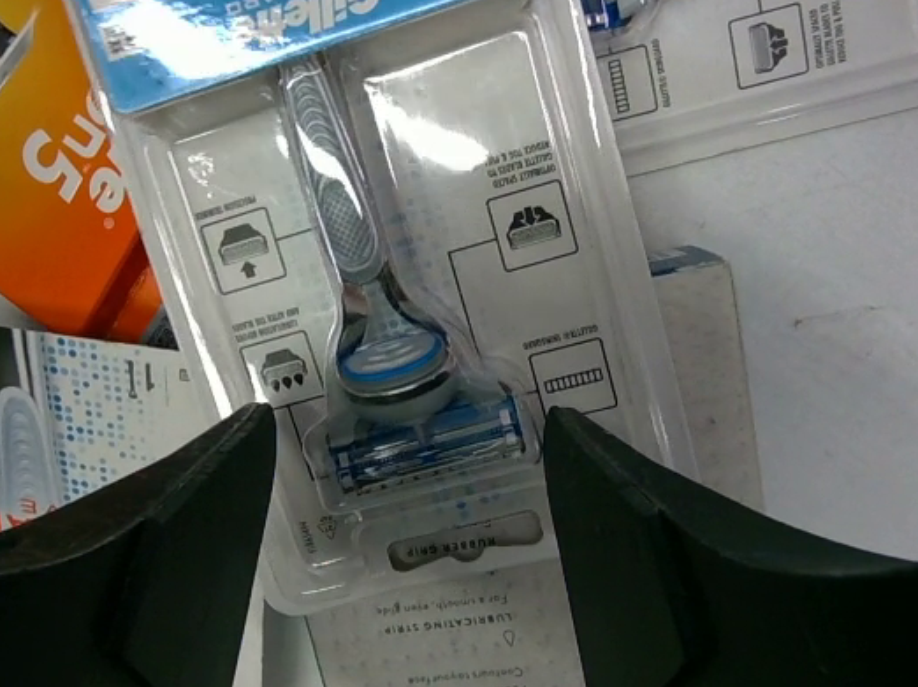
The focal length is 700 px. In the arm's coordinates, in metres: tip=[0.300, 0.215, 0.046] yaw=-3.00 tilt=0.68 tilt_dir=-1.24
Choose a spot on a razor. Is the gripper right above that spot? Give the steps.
Razor: pixel (419, 412)
Spot straight below the gripper: (396, 409)
Gap right in the image ≈ 0.006 m
Gap up in the image ≈ 0.002 m
Image right, in the arm's axes = (cos(yaw), sin(yaw)) = (cos(-3.00), sin(-3.00)) = (-0.990, -0.141)
Image up, in the arm's axes = (-sin(yaw), cos(yaw)) = (0.141, -0.990)
Move = gap right × image right + gap up × image up = 0.006 × (-0.990, -0.141) + 0.002 × (0.141, -0.990) = (-0.006, -0.003) m
Goal = tip + move = (0.300, 0.215) + (-0.006, -0.003) = (0.294, 0.212) m
Length of the move = √((-0.006)² + (-0.003)²) = 0.007 m
Lined up (within 0.02 m)? 0.007 < 0.02, so yes
